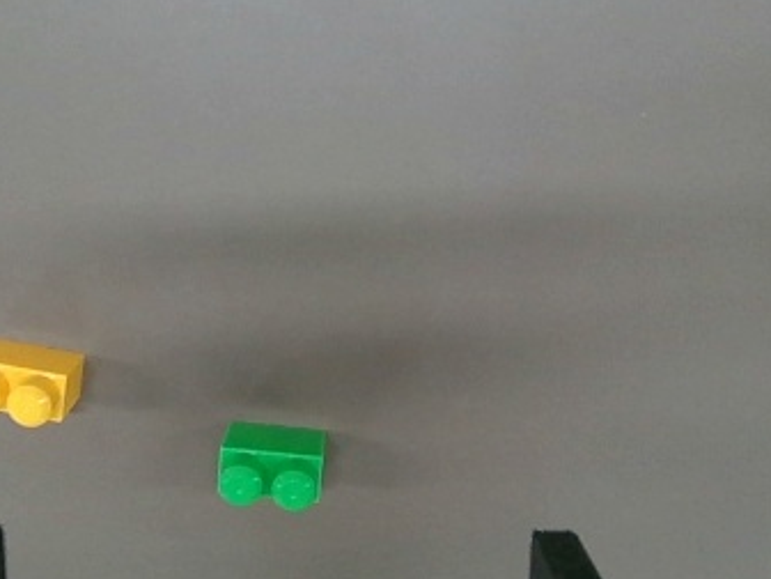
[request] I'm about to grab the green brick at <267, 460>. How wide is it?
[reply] About 6.2 cm.
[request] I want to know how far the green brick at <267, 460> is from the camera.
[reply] About 53.6 cm.
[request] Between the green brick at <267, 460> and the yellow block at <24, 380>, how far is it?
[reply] About 15.2 cm.
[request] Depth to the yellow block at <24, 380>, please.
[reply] About 52.4 cm.
